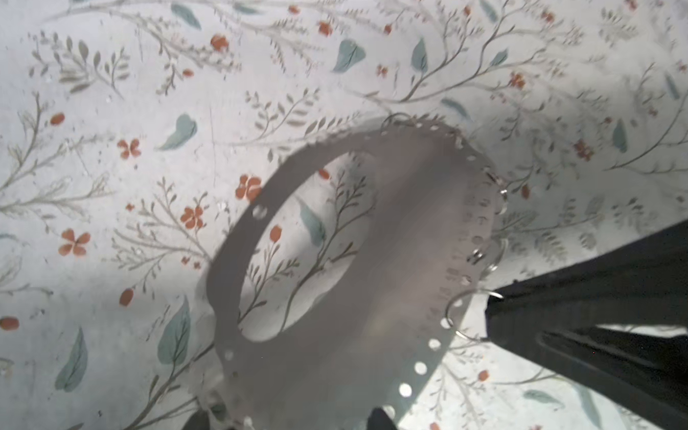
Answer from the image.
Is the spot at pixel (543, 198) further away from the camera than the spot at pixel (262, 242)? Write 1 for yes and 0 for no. 1
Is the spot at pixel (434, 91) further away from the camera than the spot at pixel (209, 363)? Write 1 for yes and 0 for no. 1
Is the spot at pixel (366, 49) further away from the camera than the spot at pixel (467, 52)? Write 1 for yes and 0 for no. 0
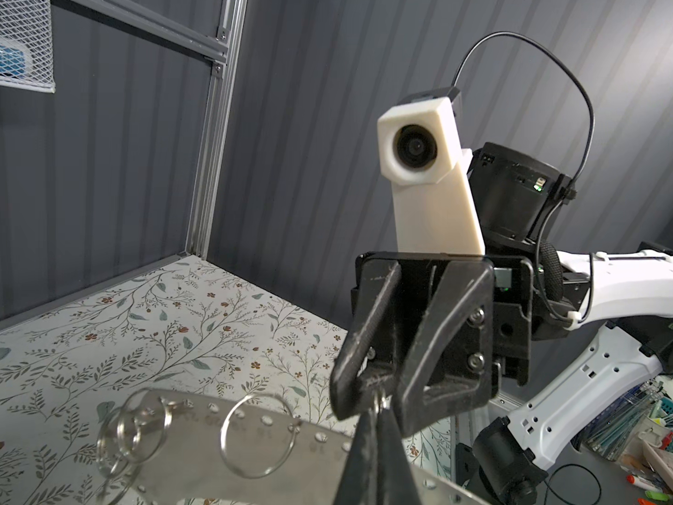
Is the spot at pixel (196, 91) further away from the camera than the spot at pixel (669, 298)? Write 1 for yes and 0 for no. 1
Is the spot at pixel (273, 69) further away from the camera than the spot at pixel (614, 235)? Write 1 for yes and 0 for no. 1
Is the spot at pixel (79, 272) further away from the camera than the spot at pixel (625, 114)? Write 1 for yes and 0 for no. 1
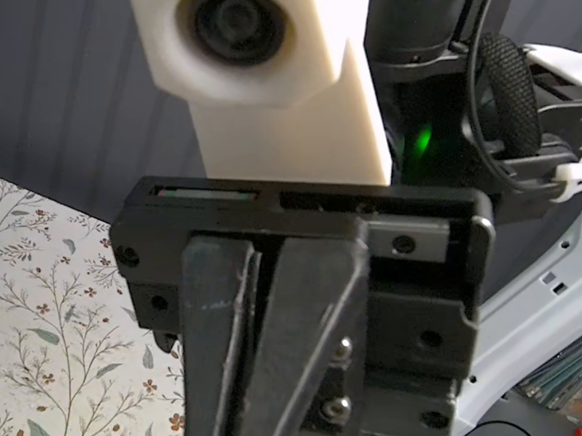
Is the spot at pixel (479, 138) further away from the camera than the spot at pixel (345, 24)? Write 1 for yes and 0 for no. 1
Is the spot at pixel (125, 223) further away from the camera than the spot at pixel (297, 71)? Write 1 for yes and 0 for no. 1
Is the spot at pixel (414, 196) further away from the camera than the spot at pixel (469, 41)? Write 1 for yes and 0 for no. 0
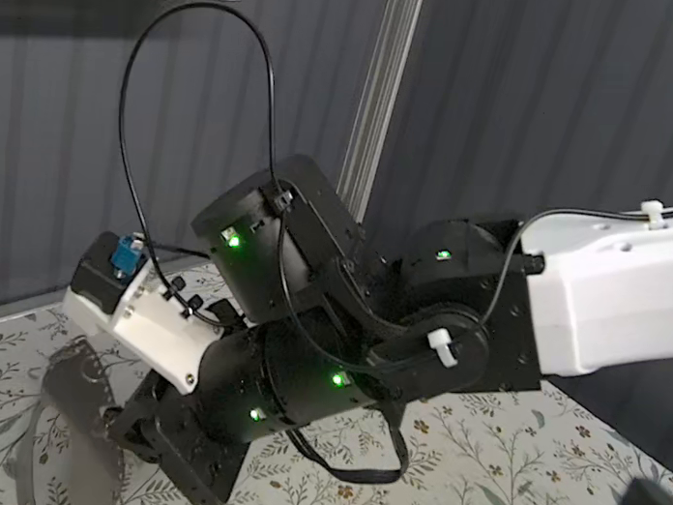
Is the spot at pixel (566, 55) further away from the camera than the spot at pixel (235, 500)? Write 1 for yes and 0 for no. 1
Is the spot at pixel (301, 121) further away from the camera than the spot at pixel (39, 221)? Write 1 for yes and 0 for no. 1
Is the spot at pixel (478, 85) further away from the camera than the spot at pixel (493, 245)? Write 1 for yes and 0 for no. 1
